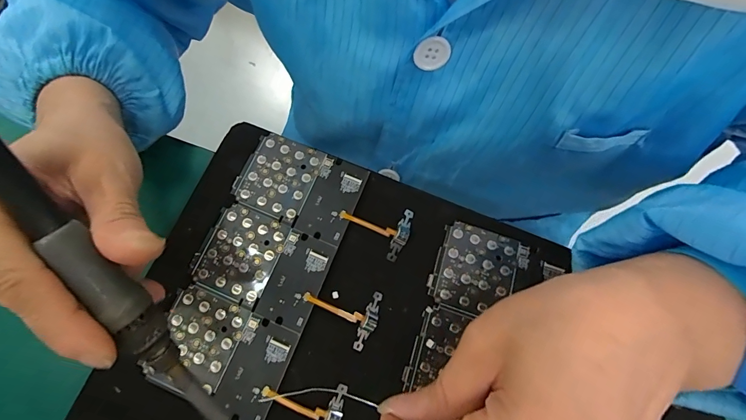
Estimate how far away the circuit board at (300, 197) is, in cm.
24.8
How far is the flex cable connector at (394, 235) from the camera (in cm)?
24.3
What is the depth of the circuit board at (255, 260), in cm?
23.2
